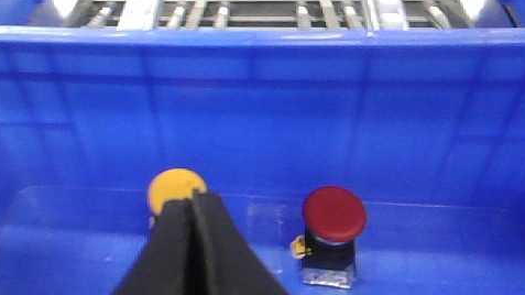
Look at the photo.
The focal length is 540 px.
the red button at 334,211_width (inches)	1.4
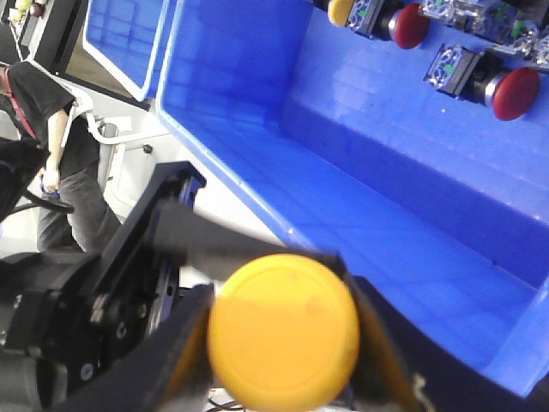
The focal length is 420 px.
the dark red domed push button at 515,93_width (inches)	1.2
